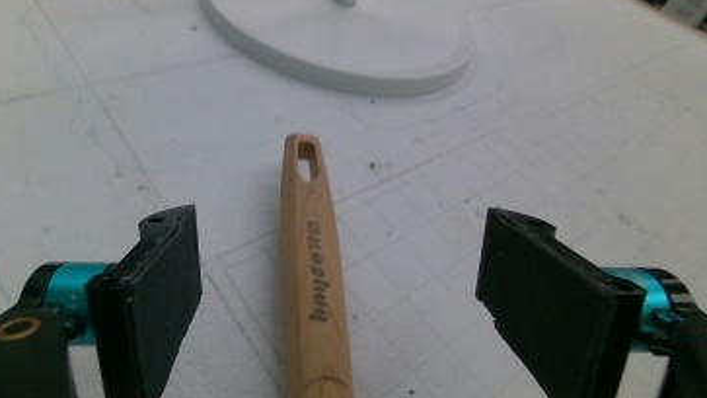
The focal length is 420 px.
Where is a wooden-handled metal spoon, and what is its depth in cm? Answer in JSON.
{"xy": [318, 301], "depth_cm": 14.8}
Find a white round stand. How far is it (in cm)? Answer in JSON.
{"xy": [343, 38], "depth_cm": 28.6}
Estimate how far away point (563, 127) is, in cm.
28.7
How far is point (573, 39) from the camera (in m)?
0.39
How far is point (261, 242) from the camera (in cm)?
18.2
